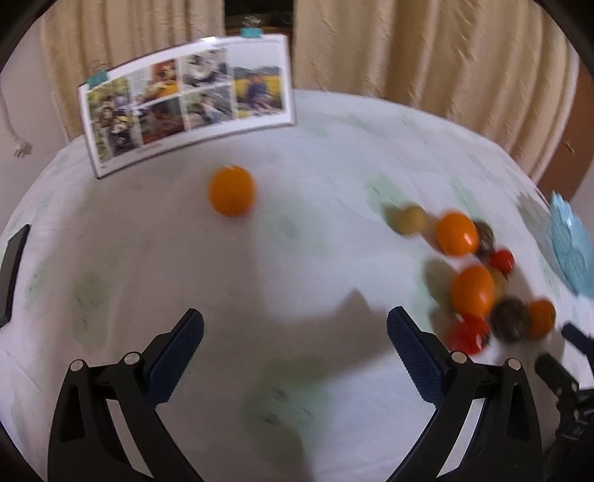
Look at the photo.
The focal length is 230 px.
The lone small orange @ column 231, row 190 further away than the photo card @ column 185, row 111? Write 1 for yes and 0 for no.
0
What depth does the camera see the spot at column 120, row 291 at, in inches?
The camera is 5.1 inches from the spot at column 120, row 291.
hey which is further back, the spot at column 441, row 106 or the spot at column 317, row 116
Farther: the spot at column 441, row 106
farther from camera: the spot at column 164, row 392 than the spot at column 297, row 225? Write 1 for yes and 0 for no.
0
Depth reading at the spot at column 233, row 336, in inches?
The camera is 4.7 inches from the spot at column 233, row 336.
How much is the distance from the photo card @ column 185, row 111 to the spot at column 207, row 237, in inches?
Approximately 7.5 inches.
